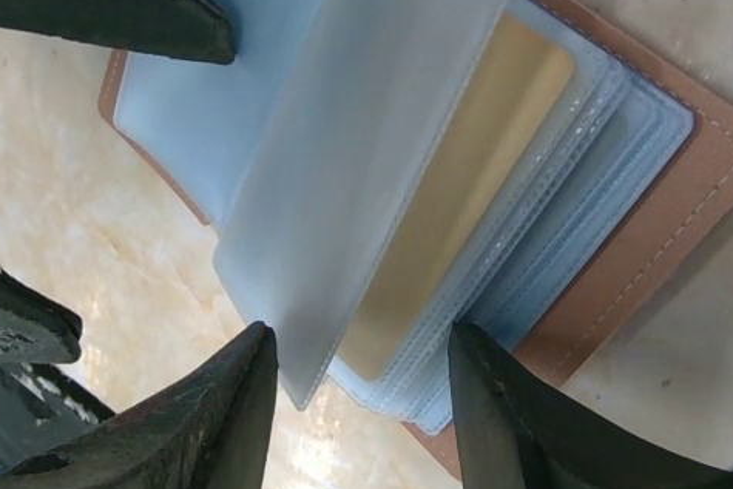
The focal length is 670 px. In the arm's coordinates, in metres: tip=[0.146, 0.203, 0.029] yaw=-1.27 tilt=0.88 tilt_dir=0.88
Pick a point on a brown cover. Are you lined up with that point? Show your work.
Brown cover: pixel (716, 168)
Spot straight below the gripper: (381, 328)
Offset right in the image ≈ 0.066 m
Offset up in the image ≈ 0.039 m
Image right, in the arm's axes = (cos(yaw), sin(yaw)) = (cos(-1.27), sin(-1.27)) = (0.296, -0.955)
Image up, in the arm's axes = (-sin(yaw), cos(yaw)) = (0.955, 0.296)
Move = offset right * image right + offset up * image up = 0.066 * (0.296, -0.955) + 0.039 * (0.955, 0.296) = (0.057, -0.051) m
New position = tip + move = (0.146, 0.203) + (0.057, -0.051) = (0.203, 0.152) m
Length of the move = sqrt(0.057^2 + (-0.051)^2) = 0.076 m
Lined up (within 0.02 m)? 0.076 >= 0.02, so no
